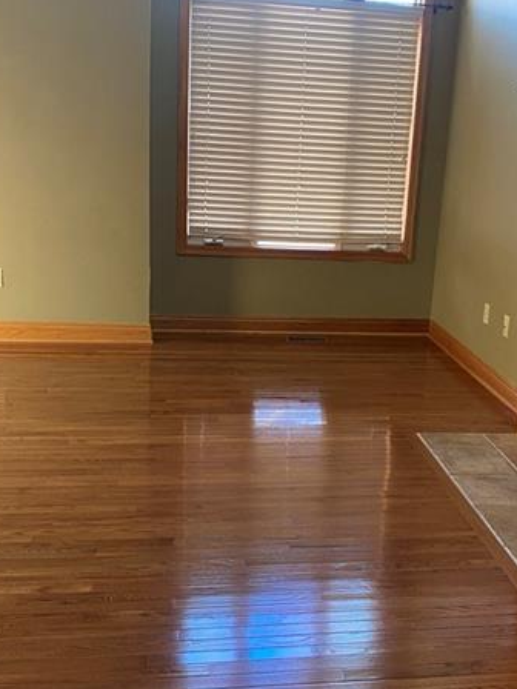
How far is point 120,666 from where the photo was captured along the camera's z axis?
7.89ft

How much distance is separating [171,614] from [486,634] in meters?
0.93

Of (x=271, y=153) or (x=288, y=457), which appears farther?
(x=271, y=153)

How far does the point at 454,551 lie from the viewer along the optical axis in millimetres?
3068

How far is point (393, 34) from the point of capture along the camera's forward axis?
5.48 metres

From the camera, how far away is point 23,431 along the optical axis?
160 inches

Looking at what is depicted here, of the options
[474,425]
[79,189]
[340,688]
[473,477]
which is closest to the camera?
[340,688]

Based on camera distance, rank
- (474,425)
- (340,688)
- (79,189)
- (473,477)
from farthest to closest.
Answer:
(79,189), (474,425), (473,477), (340,688)

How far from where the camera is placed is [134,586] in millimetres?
2803

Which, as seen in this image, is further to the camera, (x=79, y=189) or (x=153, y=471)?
(x=79, y=189)

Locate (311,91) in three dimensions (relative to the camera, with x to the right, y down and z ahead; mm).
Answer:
(328, -1544, 5504)

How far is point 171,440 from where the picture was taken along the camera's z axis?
401 cm

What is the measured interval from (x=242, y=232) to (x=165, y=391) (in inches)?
55.9

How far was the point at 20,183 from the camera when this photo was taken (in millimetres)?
5164

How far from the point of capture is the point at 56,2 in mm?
4966

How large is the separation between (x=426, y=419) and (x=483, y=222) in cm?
130

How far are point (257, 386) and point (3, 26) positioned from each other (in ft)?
7.77

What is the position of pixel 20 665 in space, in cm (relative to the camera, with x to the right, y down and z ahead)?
(-63, 85, 241)

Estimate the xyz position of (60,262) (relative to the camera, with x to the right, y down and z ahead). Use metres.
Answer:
(-1.14, -0.47, 5.30)

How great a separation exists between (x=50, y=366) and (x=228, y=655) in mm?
2877

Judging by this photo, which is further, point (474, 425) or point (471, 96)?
point (471, 96)

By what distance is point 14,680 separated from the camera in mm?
2339

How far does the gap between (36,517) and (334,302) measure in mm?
3023
